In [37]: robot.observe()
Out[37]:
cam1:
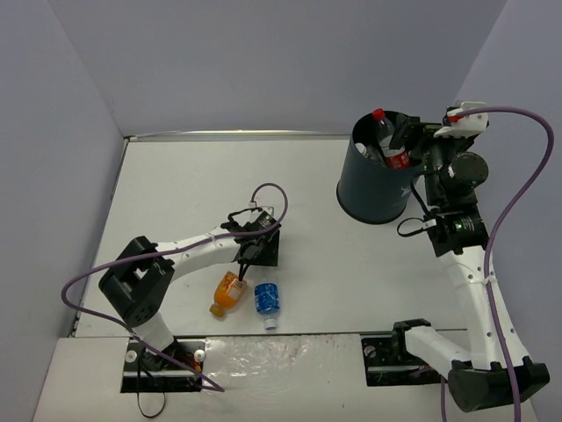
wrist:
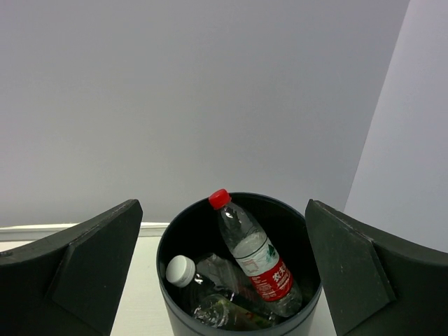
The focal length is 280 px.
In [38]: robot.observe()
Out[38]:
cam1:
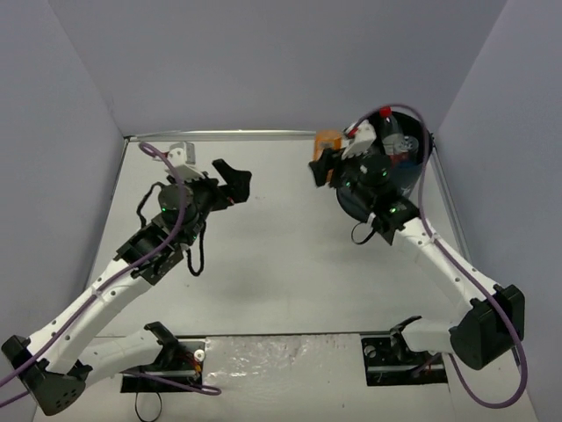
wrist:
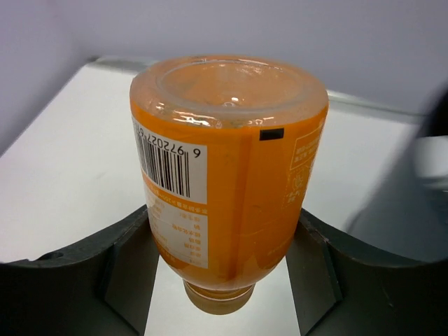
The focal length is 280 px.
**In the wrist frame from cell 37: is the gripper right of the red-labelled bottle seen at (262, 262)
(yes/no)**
no

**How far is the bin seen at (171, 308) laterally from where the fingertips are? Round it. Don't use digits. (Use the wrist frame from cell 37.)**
left six centimetres

